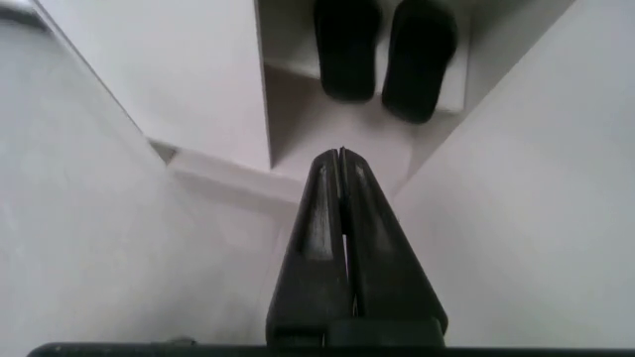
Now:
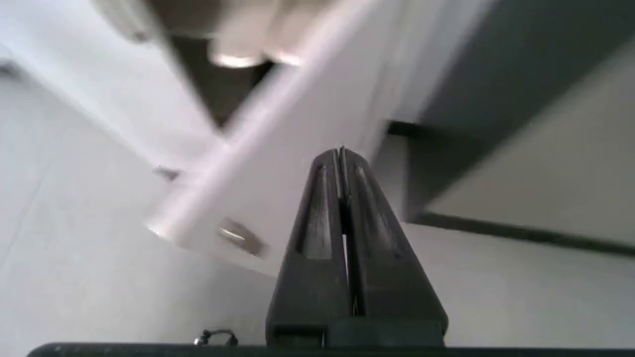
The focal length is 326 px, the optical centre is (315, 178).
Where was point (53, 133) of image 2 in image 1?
[37, 102]
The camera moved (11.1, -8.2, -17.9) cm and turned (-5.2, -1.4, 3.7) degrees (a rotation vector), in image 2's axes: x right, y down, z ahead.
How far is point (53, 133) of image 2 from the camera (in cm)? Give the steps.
Same point in image 1: (37, 102)
Lens distortion: small
Corrected for the turn = (37, 102) rotated by (5.2, 1.4, -3.7) degrees = (39, 90)
Parallax in y = 90 - 133 = -43 px
Pixels from centre = 90 - 178 = -88 px
Depth = (focal length * move down - pixels from centre * move ahead) / parallax = (326 * (-8.2) - (-88) * (-17.9)) / (-43) = (-2673.2 - 1575.2) / (-43) = -4248.4 / (-43) = 98.8 cm
